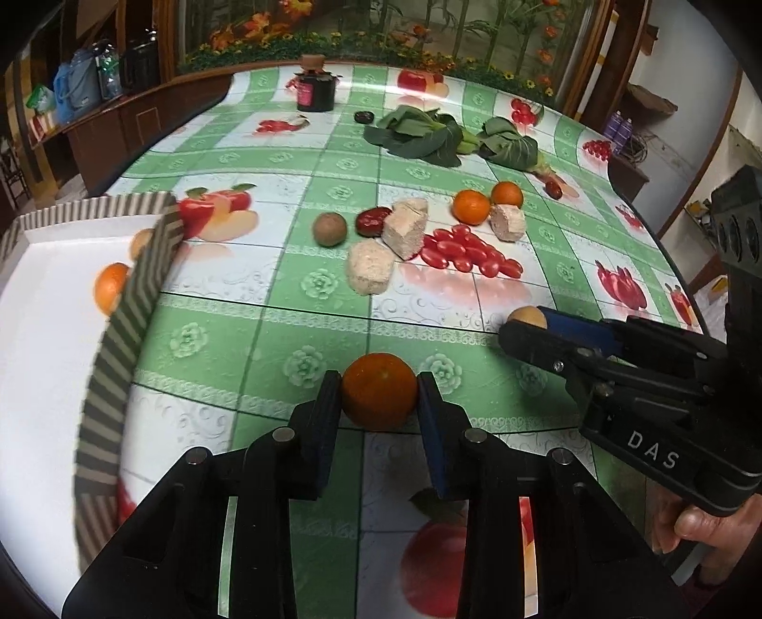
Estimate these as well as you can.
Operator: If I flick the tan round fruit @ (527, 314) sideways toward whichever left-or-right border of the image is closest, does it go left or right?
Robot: right
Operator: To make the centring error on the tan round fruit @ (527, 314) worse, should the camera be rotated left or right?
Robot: left
